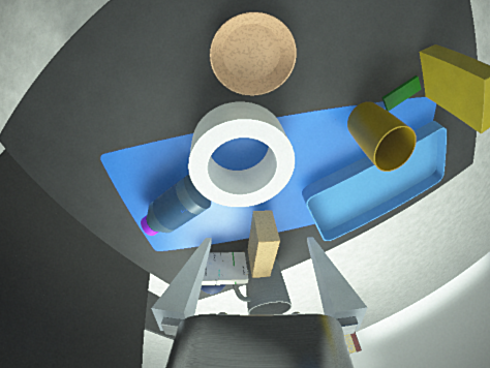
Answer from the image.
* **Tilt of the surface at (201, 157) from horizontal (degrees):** 0 degrees
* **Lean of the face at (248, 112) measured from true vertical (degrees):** 0 degrees
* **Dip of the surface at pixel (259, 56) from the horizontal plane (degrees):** 0 degrees
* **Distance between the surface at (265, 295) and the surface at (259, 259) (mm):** 81 mm
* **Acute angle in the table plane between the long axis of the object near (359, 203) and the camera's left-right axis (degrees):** 28 degrees
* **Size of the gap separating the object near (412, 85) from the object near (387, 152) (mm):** 8 mm
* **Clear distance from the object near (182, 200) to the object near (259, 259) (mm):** 75 mm
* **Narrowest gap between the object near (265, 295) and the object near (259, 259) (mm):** 22 mm
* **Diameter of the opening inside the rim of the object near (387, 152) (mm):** 57 mm
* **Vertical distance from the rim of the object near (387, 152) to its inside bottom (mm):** 73 mm
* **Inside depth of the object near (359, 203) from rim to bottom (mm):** 22 mm
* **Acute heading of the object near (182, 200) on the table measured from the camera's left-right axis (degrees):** 37 degrees
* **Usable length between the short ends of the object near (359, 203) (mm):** 254 mm
